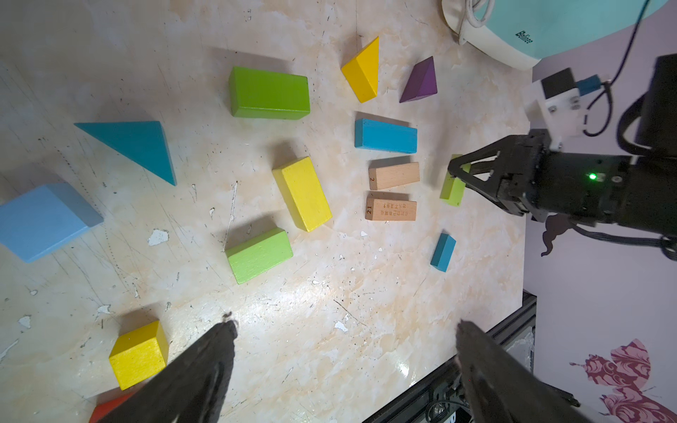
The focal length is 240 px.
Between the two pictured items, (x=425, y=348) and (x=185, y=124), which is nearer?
(x=185, y=124)

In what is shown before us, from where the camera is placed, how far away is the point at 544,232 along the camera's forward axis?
0.579 meters

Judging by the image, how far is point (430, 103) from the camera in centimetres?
33.9

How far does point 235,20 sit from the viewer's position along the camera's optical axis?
0.199 m

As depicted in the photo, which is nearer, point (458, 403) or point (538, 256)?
point (458, 403)

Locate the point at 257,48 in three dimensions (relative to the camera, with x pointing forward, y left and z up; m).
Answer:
(0.210, 0.074, 0.129)

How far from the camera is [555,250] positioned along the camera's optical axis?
1.861 feet

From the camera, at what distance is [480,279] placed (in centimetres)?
44.9

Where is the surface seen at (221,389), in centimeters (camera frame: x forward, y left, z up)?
(8.9, 4.5, -6.6)

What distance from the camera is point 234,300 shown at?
0.214m

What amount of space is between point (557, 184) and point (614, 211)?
0.042 metres

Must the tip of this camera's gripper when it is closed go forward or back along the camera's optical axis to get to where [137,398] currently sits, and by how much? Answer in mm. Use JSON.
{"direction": "back", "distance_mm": 35}

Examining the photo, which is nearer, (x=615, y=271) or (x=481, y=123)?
(x=481, y=123)

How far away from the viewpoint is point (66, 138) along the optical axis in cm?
15.2

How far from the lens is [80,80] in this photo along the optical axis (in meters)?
0.153

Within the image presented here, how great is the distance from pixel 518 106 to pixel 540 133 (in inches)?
13.32

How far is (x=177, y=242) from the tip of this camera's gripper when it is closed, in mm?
161

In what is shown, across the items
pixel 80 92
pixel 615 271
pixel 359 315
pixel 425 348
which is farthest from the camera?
pixel 615 271

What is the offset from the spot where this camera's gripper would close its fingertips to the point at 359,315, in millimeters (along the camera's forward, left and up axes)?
(198, -24, -81)

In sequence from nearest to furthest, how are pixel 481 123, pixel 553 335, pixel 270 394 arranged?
pixel 270 394, pixel 481 123, pixel 553 335

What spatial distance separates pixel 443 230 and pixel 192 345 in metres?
0.366

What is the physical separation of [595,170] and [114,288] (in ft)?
1.303

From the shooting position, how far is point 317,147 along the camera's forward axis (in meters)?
0.248

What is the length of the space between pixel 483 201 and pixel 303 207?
0.372m

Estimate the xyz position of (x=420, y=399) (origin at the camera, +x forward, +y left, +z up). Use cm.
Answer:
(36.9, -12.6, -28.8)

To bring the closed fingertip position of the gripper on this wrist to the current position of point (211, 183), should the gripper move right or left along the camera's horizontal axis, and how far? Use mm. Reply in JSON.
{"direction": "left", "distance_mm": 109}

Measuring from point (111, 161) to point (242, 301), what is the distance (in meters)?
0.142
